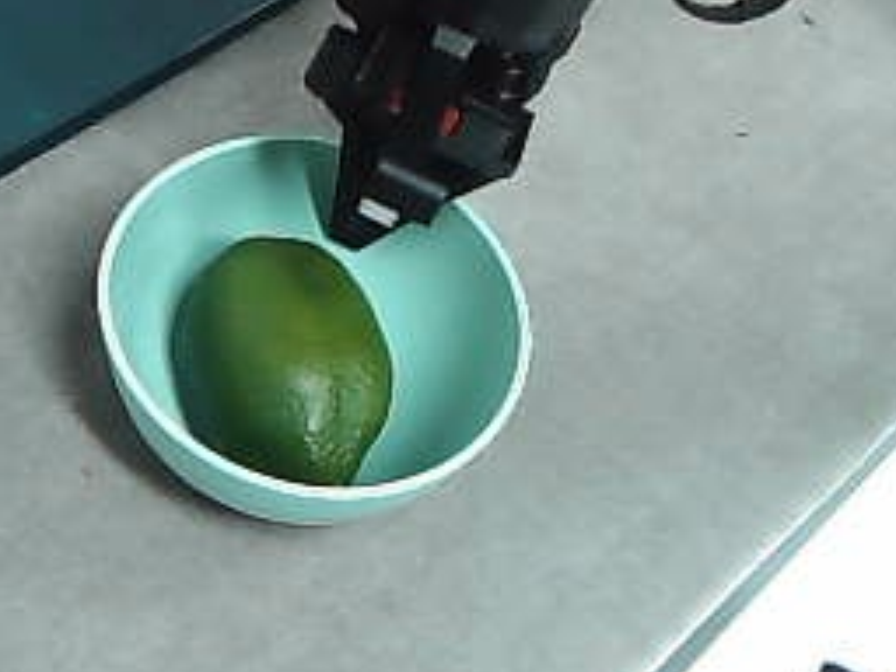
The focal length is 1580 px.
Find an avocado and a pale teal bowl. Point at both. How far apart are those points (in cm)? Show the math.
Avocado: at (281, 358), depth ≈ 44.3 cm
Pale teal bowl: at (446, 295), depth ≈ 47.8 cm
Offset in the image plane ≈ 5.4 cm
Depth offset = 47.8 - 44.3 = 3.5 cm
Total distance = sqrt(offset in the image plane^2 + depth offset^2) = sqrt(5.4^2 + 3.5^2) = 6.4 cm
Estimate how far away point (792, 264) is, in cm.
54.4
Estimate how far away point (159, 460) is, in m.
0.468
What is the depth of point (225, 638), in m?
0.437
